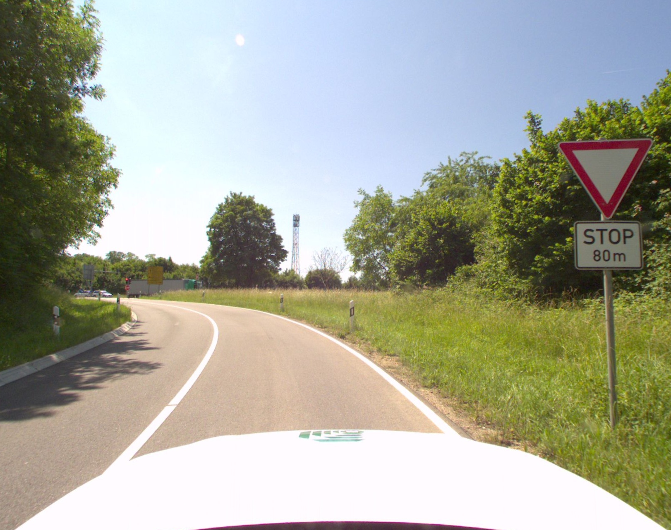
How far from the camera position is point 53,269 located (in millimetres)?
17810

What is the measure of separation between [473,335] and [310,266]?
2783 cm

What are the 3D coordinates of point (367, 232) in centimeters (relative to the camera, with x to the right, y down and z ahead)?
(226, -225, 2862)

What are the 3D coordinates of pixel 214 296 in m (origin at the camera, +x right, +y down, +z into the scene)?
(-12.00, 3.13, 39.30)

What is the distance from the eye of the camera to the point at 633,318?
7.09m

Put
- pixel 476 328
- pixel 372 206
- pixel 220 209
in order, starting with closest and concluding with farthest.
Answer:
pixel 476 328 → pixel 372 206 → pixel 220 209

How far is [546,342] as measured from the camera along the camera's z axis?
770 cm

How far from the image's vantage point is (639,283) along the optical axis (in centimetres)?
970

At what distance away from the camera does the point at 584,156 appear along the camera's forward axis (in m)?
3.85

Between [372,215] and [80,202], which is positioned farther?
[372,215]

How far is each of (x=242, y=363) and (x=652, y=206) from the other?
10206 mm

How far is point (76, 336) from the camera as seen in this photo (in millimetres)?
10148

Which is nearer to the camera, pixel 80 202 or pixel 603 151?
pixel 603 151

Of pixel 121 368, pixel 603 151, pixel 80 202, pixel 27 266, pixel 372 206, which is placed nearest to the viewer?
pixel 603 151

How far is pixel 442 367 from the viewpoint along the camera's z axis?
6381 mm

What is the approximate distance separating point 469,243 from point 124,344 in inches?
643

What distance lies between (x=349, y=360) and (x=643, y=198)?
331 inches

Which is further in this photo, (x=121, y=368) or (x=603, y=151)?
(x=121, y=368)

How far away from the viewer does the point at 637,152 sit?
3829 millimetres

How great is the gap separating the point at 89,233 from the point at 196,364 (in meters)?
27.1

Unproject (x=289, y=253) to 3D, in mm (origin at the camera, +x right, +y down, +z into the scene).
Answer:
(-7044, -1614, 60848)

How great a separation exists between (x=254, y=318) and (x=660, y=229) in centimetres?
1410

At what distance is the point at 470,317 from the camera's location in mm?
10755
